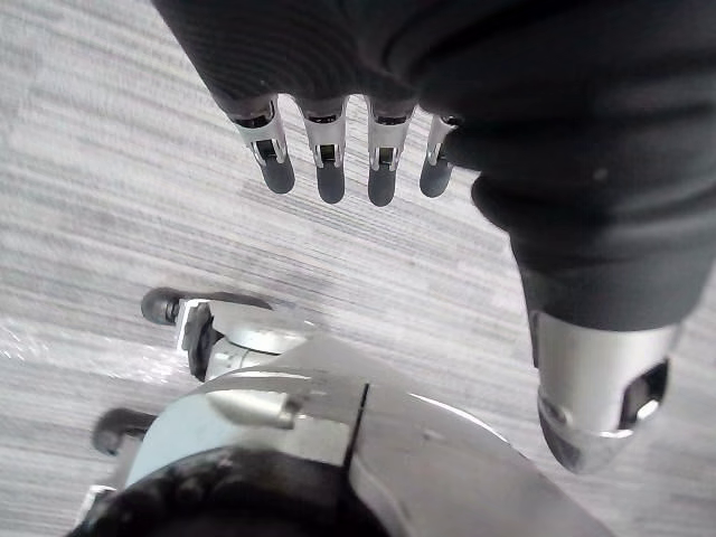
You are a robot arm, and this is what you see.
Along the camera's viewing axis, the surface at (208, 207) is 53.4 cm out.
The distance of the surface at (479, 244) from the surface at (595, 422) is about 59.8 cm.
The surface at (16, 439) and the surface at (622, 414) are 73.0 cm apart.
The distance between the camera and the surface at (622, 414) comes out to 8.3 cm.
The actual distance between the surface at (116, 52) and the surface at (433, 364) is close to 70.3 cm.
